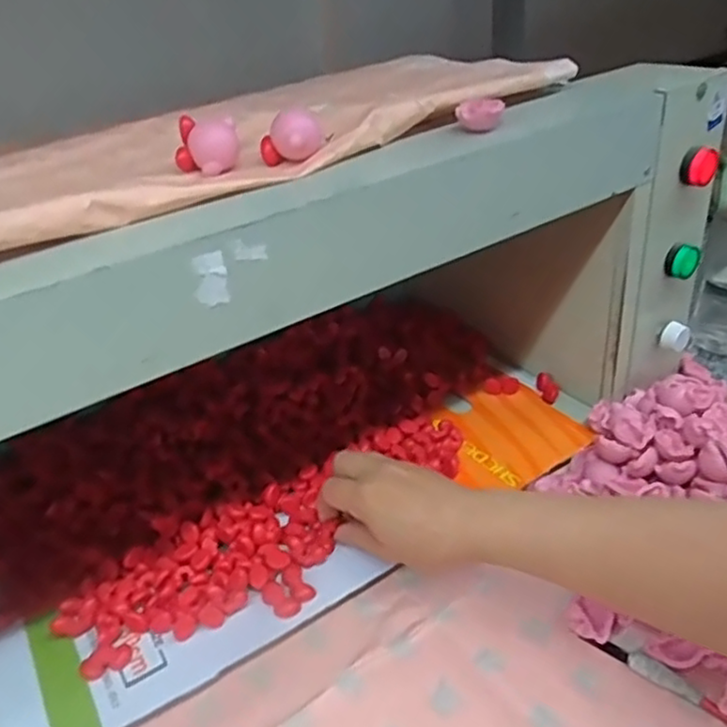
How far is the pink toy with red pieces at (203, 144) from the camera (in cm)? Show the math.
Edges: (177, 149), (239, 148)
Real span ≈ 3.6 cm
Span in pixels = √((239 − 177)² + (149 − 148)²) = 62 px
Focal length ≈ 670 px
Distance from the camera = focal length × real span ÷ span in pixels = 670 × 3.6 ÷ 62 = 38.9 cm
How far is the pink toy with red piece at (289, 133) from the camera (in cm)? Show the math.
Edges: (261, 140), (326, 140)
Real span ≈ 3.8 cm
Span in pixels = 326 − 261 = 65 px
Distance from the camera = focal length × real span ÷ span in pixels = 670 × 3.8 ÷ 65 = 39.2 cm
